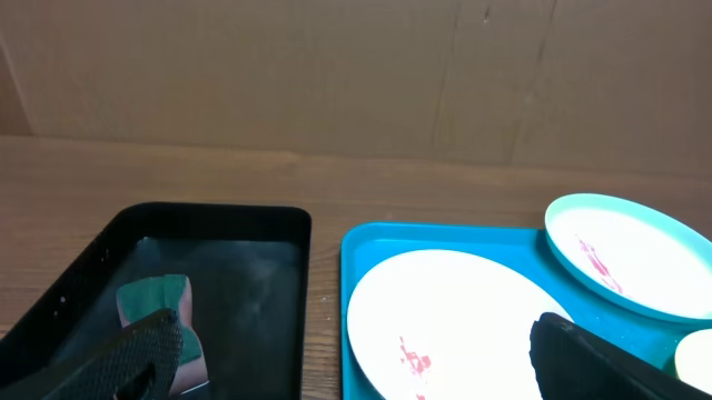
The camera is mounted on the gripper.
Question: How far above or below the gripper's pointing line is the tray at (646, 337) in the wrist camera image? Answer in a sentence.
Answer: The TCP, moving up or down in the tool frame to center on the tray at (646, 337), needs to go 7 in down.

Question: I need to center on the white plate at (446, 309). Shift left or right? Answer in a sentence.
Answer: Aligning the TCP with the white plate at (446, 309) requires a shift to the right.

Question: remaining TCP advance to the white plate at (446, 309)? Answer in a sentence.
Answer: The approach-axis offset between the TCP and the white plate at (446, 309) is 7 in.

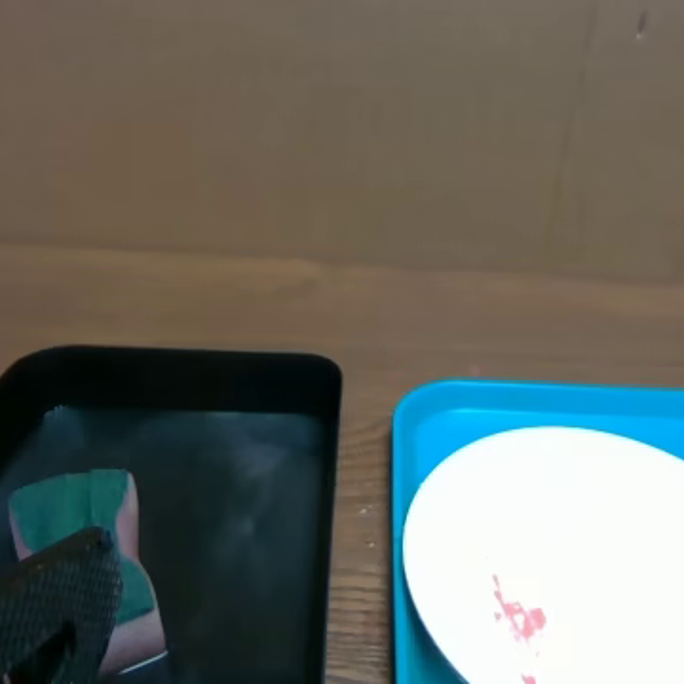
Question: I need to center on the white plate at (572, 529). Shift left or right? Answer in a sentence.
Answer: Aligning the TCP with the white plate at (572, 529) requires a shift to the right.

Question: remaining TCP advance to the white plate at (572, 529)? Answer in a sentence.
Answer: The approach-axis offset between the TCP and the white plate at (572, 529) is 7 in.

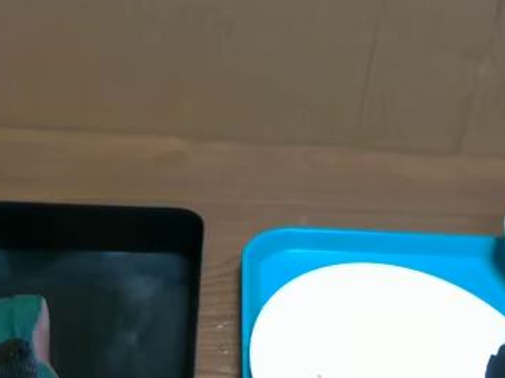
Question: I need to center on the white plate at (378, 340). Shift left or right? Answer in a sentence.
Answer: Aligning the TCP with the white plate at (378, 340) requires a shift to the right.

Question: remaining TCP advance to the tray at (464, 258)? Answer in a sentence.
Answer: The approach-axis offset between the TCP and the tray at (464, 258) is 11 in.

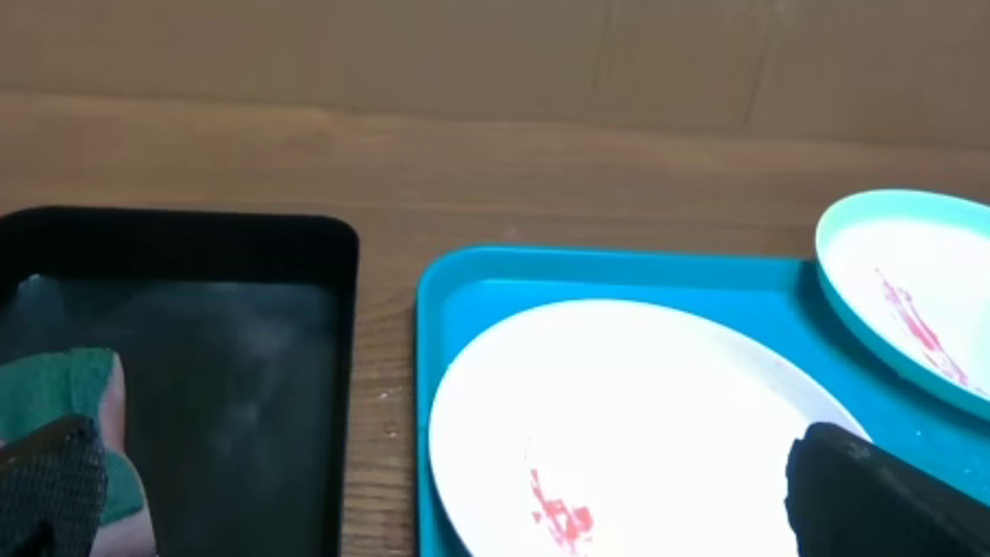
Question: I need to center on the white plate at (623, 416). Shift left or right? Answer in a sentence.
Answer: Aligning the TCP with the white plate at (623, 416) requires a shift to the right.

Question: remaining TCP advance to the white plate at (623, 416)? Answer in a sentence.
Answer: The approach-axis offset between the TCP and the white plate at (623, 416) is 7 in.

